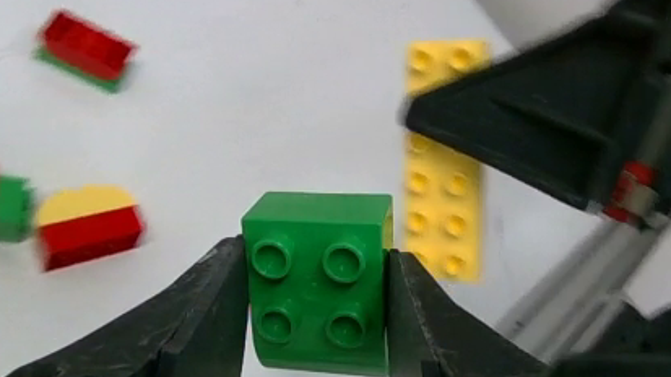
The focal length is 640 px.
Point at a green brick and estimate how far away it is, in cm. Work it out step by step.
Pixel: (316, 247)
Edges: (314, 370), (318, 194)
Apparent span = sqrt((318 - 314)**2 + (370 - 194)**2) = 176 px
True span ~ 4.0 cm
Distance from the camera = focal length * true span / apparent span = 640 * 4.0 / 176 = 14.5 cm
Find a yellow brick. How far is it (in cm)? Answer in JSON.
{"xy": [442, 228], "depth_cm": 24.9}
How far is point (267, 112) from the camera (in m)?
0.562
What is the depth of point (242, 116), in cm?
54.8
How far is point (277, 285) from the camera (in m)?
0.141
